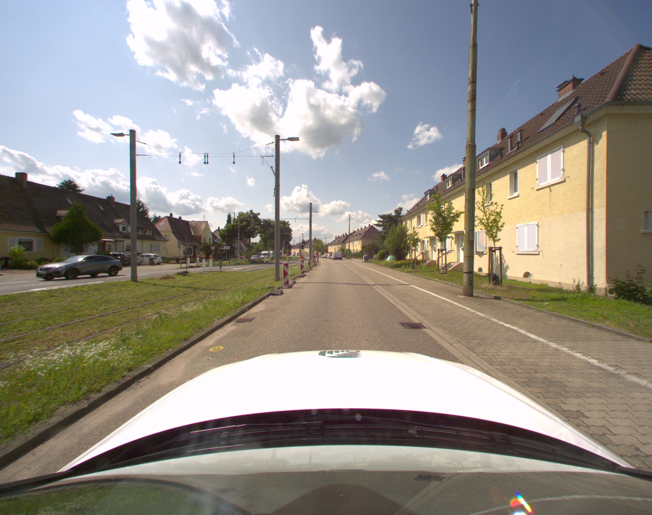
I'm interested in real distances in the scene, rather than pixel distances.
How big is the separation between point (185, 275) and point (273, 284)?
10.2 meters

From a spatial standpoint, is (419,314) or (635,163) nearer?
(419,314)

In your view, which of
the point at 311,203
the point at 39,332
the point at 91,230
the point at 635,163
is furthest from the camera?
the point at 311,203

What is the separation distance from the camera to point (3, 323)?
21.4 ft

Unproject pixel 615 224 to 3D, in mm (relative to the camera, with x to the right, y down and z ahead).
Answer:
(9978, -1133, 8376)

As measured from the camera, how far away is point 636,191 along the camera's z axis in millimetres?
8274

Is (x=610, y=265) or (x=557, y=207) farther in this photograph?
(x=557, y=207)

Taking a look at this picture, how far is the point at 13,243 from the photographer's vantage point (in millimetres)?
25409

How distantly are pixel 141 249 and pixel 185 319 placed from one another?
4395cm

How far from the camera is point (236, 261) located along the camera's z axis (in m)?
41.4

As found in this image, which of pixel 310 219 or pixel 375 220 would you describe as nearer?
pixel 310 219

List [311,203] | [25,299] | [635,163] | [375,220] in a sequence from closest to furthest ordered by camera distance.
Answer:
[635,163]
[25,299]
[311,203]
[375,220]

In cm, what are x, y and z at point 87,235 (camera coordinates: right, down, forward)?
(-2582, -244, 2890)

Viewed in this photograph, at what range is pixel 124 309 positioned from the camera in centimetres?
805

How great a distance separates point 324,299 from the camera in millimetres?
8668

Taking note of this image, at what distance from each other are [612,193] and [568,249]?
92.5 inches

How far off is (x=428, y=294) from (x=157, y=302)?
9596mm

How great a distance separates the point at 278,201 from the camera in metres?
15.0

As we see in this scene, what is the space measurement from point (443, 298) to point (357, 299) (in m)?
2.78

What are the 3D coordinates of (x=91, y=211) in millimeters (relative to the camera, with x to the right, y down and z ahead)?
(-32031, -6276, 36373)

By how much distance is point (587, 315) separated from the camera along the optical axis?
559cm

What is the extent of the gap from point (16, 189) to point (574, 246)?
47341 mm

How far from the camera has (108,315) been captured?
24.3 ft
